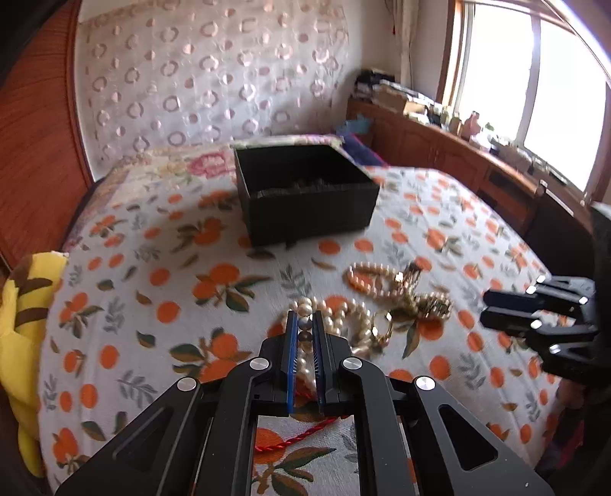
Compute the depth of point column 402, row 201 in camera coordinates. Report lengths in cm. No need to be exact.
31
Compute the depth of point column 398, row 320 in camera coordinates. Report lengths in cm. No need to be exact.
18
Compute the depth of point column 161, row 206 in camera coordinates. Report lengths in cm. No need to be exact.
26
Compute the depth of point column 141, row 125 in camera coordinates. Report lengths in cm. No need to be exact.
135
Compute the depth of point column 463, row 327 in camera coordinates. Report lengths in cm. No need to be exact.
17
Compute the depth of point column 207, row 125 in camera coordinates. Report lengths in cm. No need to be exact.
163
